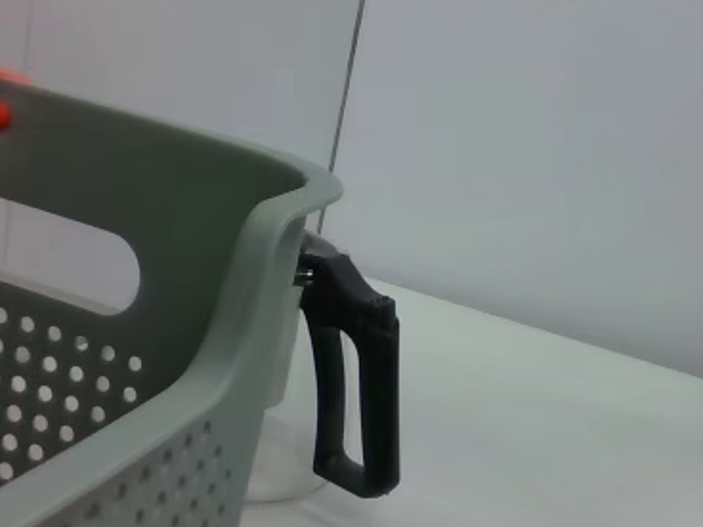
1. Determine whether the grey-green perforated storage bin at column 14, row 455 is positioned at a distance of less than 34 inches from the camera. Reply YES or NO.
YES
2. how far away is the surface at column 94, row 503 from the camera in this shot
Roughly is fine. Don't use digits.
nine inches
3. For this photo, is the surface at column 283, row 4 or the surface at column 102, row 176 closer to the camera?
the surface at column 102, row 176
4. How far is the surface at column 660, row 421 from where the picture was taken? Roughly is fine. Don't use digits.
twenty-nine inches
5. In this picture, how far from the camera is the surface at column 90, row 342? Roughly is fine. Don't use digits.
fourteen inches
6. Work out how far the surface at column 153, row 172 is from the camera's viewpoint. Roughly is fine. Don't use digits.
fourteen inches
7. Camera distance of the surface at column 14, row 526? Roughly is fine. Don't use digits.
seven inches
